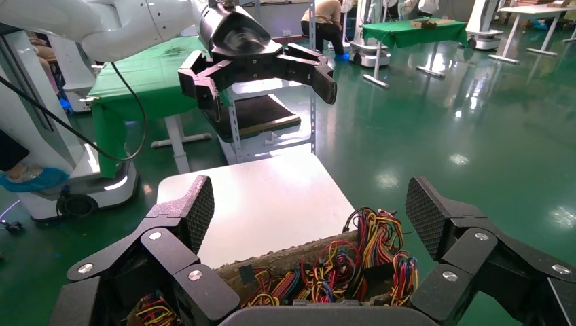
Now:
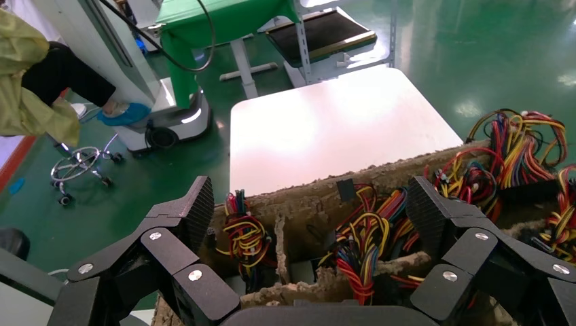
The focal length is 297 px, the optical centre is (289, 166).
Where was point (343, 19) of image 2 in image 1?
[272, 102]
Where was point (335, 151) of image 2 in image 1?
[256, 227]
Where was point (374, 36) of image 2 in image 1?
[298, 119]
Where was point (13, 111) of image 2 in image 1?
out of view
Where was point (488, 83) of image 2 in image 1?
[393, 163]
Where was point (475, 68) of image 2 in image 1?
[383, 149]
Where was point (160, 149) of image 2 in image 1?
[73, 218]
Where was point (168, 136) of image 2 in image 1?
[85, 204]
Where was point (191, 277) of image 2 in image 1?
on the gripper
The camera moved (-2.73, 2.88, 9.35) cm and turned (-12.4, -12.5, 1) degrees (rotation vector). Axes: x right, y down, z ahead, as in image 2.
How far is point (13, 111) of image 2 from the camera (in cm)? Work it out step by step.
Same point in image 1: out of view, so can't triangulate
Depth by eye ≈ 150.7 cm
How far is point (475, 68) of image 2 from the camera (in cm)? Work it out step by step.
Same point in image 1: (383, 149)
Lens distortion: small
Without the rotation = (383, 149) rotated by (12.4, 12.5, -1) degrees = (466, 74)
Shift in x = 466 - 475 = -9 px, too small to triangulate
Depth by eye ≈ 208.0 cm
